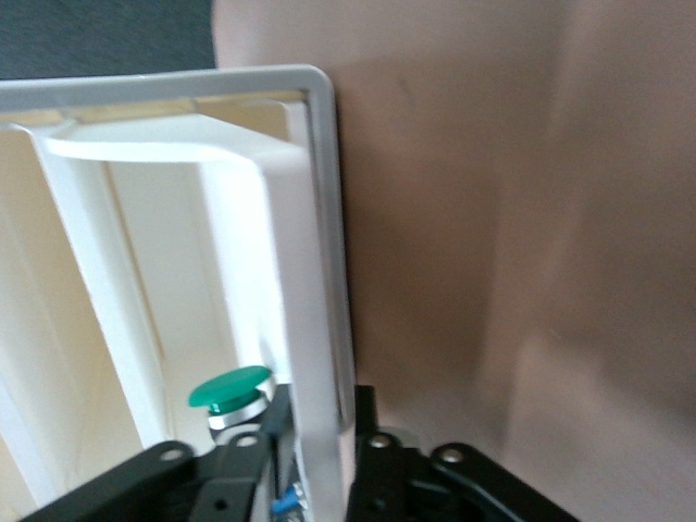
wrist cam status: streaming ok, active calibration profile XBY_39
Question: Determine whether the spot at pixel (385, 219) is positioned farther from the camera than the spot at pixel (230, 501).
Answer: yes

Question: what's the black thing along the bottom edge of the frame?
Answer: the robot's gripper

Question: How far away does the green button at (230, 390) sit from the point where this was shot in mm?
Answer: 193

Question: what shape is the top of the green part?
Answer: round, like a flat disc

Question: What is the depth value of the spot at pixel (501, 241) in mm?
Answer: 157

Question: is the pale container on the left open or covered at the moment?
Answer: It's open, you can see right into it.

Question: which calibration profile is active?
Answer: XBY_39

